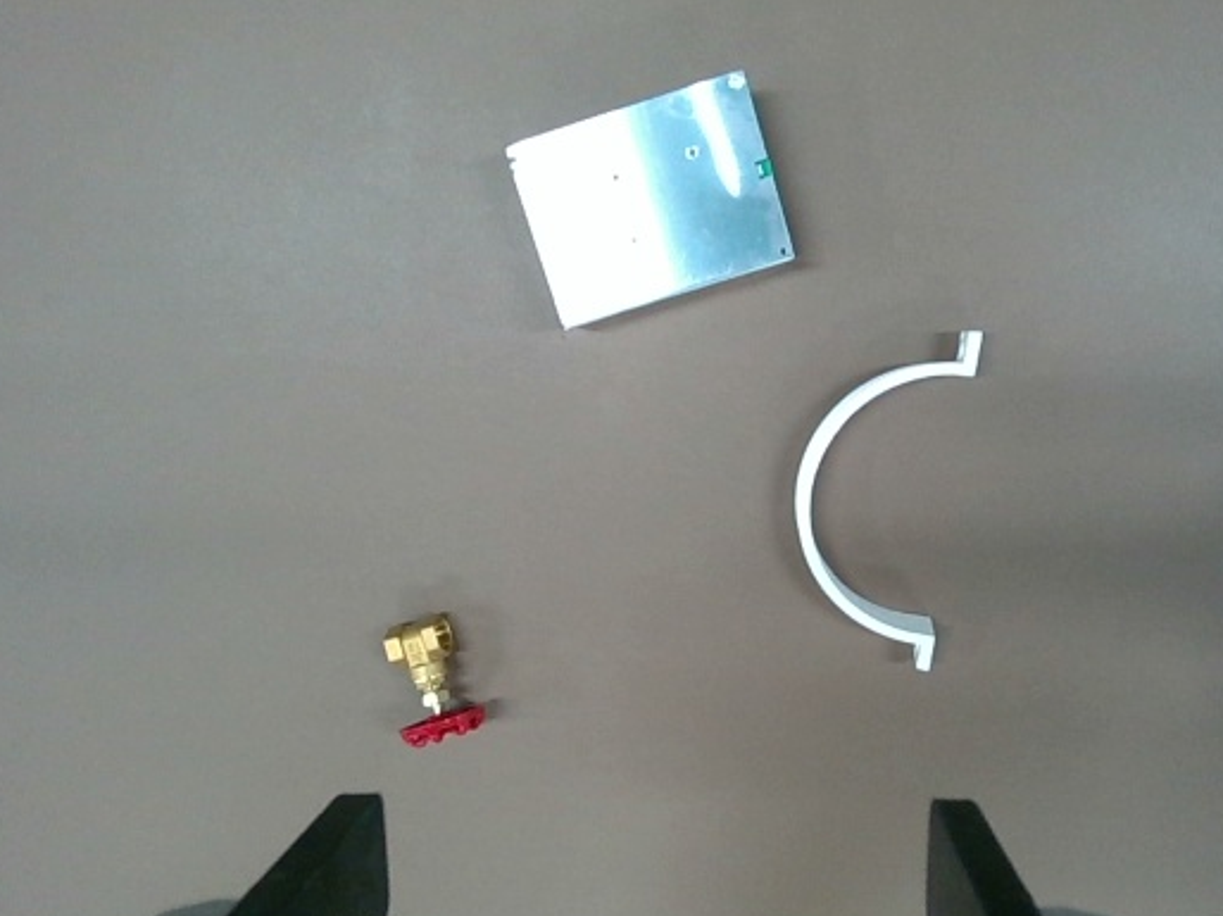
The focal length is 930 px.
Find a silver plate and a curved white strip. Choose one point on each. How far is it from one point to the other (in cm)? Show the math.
Silver plate: pixel (650, 203), depth: about 48.3 cm
Curved white strip: pixel (905, 626), depth: about 54.6 cm
Gap in the image plane: about 27.3 cm
Depth gap = 54.6 - 48.3 = 6.3 cm
Distance = sqrt(gap in the image plane^2 + depth gap^2) = sqrt(27.3^2 + 6.3^2) = 28.0 cm
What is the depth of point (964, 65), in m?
0.500
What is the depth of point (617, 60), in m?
0.505
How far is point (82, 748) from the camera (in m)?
0.603
